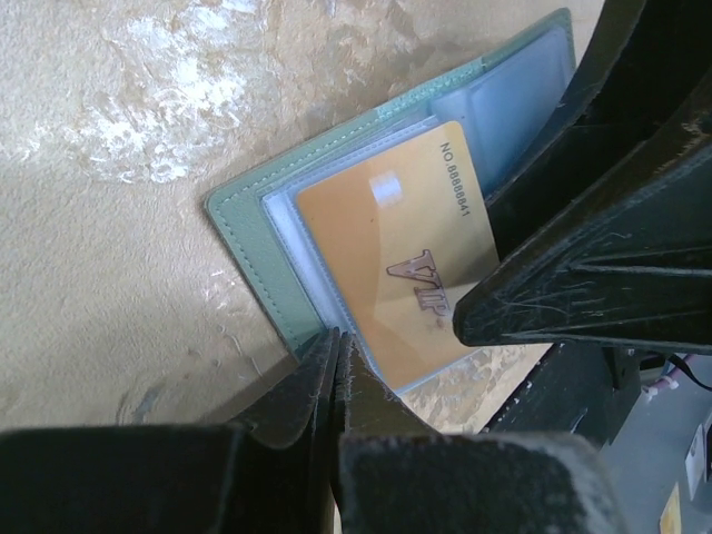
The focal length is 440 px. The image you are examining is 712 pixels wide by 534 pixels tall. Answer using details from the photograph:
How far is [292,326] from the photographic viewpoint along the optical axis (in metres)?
0.140

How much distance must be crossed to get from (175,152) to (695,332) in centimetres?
14.9

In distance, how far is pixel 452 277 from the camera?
0.478 feet

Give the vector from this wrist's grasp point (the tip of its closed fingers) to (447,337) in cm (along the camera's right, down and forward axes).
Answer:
(3.8, 0.0, 0.7)

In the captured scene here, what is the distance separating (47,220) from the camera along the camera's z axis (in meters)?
0.098

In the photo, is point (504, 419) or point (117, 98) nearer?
point (117, 98)

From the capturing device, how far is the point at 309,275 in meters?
0.137

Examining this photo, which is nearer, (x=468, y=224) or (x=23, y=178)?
(x=23, y=178)

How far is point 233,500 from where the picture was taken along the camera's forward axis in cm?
3.4

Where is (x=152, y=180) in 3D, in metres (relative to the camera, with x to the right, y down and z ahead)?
(-0.055, -0.023, 0.112)

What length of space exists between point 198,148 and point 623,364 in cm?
33.0

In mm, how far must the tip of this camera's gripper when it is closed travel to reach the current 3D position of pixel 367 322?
12

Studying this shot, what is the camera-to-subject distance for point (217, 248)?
125mm

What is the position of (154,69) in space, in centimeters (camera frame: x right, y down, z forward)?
(-5.3, -5.1, 10.9)

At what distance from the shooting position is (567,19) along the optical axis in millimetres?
155

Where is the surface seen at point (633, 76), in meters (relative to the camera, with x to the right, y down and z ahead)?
(0.082, -0.059, 0.130)

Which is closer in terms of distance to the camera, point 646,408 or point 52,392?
point 52,392

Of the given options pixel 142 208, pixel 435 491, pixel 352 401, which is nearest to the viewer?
pixel 435 491

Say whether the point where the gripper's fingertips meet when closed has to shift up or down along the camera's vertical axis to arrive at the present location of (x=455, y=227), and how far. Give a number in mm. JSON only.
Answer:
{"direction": "up", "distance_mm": 38}

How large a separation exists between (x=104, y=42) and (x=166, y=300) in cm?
6.5

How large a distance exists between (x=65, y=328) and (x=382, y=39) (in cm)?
13.5

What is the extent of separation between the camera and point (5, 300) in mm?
95

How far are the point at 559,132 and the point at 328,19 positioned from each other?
8.3 cm

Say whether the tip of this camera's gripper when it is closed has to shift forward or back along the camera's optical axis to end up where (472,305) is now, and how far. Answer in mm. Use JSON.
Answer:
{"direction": "back", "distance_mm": 28}

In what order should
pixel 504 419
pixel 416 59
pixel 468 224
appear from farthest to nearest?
pixel 504 419 → pixel 416 59 → pixel 468 224

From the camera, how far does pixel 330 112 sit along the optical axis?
0.474 ft

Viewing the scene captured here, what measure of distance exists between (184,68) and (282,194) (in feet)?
0.135
